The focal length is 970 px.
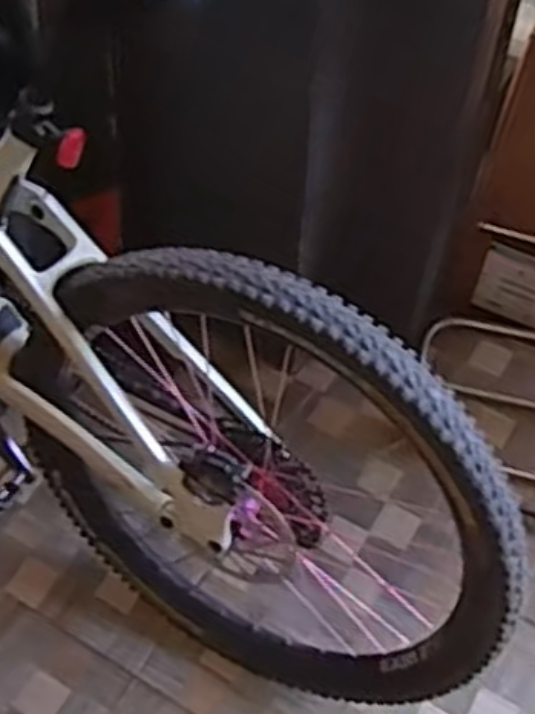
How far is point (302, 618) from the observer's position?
4.924ft

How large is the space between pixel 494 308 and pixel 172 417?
0.832 m

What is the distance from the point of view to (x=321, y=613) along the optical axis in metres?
1.452

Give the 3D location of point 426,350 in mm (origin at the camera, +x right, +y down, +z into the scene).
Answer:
(298, -13, 1815)

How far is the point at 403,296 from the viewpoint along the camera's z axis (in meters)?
1.564

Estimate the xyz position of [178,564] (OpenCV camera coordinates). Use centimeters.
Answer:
(-13.4, 31.4, 147.9)

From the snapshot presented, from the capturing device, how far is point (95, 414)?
1.292 m

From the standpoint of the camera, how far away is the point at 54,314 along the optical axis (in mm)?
1171

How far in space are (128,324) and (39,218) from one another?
0.576 ft

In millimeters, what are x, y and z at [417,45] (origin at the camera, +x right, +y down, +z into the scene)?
(190, -395, 1226)

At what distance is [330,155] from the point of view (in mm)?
1367

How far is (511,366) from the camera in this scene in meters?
1.840

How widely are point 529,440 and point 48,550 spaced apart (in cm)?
83.0

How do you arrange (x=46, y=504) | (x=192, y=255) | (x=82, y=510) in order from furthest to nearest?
(x=46, y=504)
(x=82, y=510)
(x=192, y=255)

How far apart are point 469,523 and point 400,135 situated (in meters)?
0.559

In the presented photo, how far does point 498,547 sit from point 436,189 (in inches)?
22.61

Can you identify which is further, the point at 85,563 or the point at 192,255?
the point at 85,563

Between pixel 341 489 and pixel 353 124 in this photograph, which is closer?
pixel 353 124

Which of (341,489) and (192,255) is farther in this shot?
(341,489)

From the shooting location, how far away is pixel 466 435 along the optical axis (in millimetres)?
1020

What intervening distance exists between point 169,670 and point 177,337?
0.606m

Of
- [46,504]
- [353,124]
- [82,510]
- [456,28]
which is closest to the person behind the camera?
[456,28]

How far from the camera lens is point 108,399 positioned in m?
1.199
